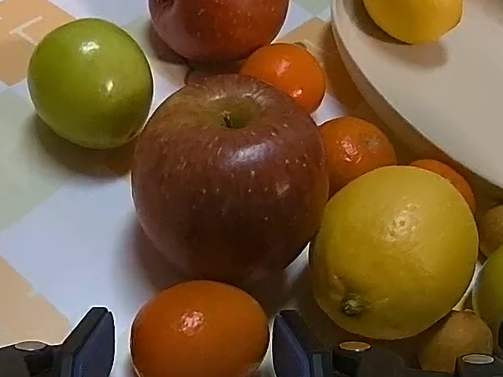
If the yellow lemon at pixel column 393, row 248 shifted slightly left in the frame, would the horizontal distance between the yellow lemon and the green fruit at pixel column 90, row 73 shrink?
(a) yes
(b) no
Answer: a
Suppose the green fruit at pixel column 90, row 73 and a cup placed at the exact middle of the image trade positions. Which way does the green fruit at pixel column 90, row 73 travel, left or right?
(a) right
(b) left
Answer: a
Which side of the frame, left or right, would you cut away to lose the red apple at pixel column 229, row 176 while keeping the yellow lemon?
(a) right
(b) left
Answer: b
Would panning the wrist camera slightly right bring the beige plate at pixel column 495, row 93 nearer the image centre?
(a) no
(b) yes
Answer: b
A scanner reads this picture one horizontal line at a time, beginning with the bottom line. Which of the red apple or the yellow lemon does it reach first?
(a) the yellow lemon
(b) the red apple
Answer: a
